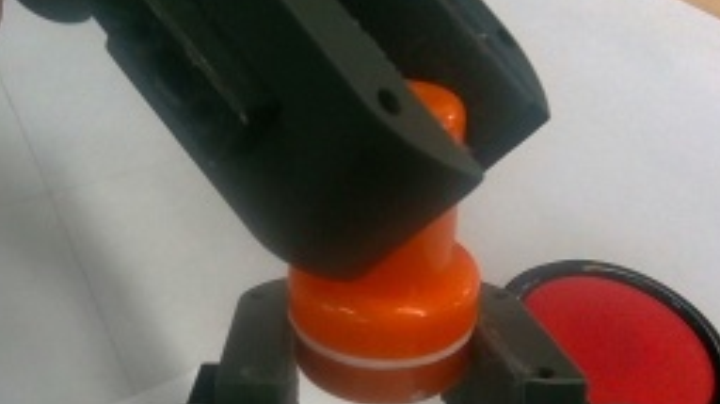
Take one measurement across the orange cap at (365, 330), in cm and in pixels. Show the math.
Real size ~ 2.5 cm
Endpoints: (299, 355), (479, 288)
Apparent size = sqrt((479 - 299)**2 + (355 - 288)**2) = 192 px
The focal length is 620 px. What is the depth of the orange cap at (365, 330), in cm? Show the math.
Depth = focal length * real size / apparent size = 620 * 2.5 / 192 = 8.1 cm
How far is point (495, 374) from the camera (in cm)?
7.8
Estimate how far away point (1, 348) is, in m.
0.175
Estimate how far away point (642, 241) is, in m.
0.223
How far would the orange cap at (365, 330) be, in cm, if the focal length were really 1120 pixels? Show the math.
Depth = focal length * real size / apparent size = 1120 * 2.5 / 192 = 14.6 cm
